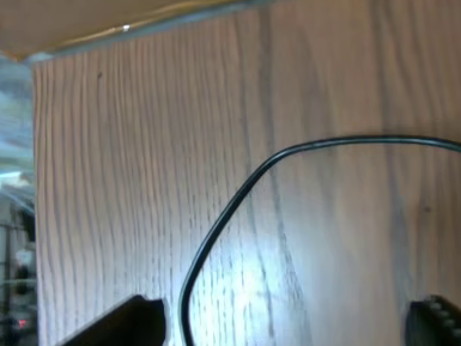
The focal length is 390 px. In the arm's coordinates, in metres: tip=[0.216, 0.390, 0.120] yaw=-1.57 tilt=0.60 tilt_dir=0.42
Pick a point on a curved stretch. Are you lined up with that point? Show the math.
Curved stretch: pixel (384, 139)
Spot straight below the gripper: (348, 260)
Offset right in the picture ≈ 0.021 m
Offset up in the picture ≈ 0.068 m
Picture right, in the arm's axes = (cos(yaw), sin(yaw)) = (cos(-1.57), sin(-1.57)) = (0.001, -1.000)
Picture up, in the arm's axes = (-sin(yaw), cos(yaw)) = (1.000, 0.001)
Move = offset right × picture right + offset up × picture up = 0.021 × (0.001, -1.000) + 0.068 × (1.000, 0.001) = (0.068, -0.021) m
Goal = tip + move = (0.216, 0.390) + (0.068, -0.021) = (0.284, 0.369) m
Distance to move = √(0.068² + (-0.021)²) = 0.071 m
Lined up (within 0.02 m)? 0.071 ≥ 0.02, so no
